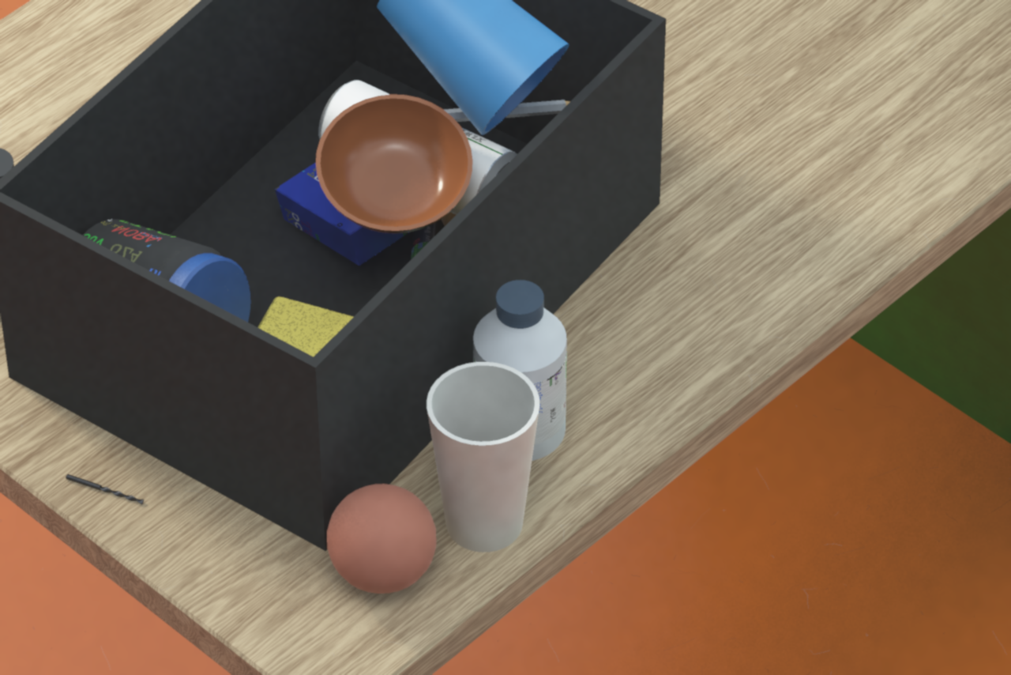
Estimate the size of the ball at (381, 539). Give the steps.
Real size ≈ 6.7 cm
Edges: (381, 484), (381, 593)
Apparent size = 593 − 484 = 109 px
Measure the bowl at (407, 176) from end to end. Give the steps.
Real size ≈ 9.7 cm
Edges: (342, 111), (446, 215)
Apparent size = √((446 − 342)² + (215 − 111)²) = 147 px
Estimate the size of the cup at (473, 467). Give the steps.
Real size ≈ 12.4 cm
Edges: (462, 547), (489, 362)
Apparent size = √((489 − 462)² + (547 − 362)²) = 187 px
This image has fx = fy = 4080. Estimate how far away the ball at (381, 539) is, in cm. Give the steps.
Depth = focal length × real size ÷ apparent size = 4080 × 6.7 ÷ 109 = 250.8 cm
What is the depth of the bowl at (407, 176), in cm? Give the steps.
Depth = focal length × real size ÷ apparent size = 4080 × 9.7 ÷ 147 = 269.2 cm
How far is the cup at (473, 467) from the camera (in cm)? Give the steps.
Depth = focal length × real size ÷ apparent size = 4080 × 12.4 ÷ 187 = 270.5 cm
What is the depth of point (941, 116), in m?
2.847
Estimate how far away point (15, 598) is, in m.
3.370
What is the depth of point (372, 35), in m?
2.855
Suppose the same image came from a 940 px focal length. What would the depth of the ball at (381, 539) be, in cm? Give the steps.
Depth = focal length × real size ÷ apparent size = 940 × 6.7 ÷ 109 = 57.8 cm
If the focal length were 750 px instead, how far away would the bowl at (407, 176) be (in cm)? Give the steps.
Depth = focal length × real size ÷ apparent size = 750 × 9.7 ÷ 147 = 49.5 cm
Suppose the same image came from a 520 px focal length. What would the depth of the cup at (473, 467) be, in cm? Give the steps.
Depth = focal length × real size ÷ apparent size = 520 × 12.4 ÷ 187 = 34.5 cm
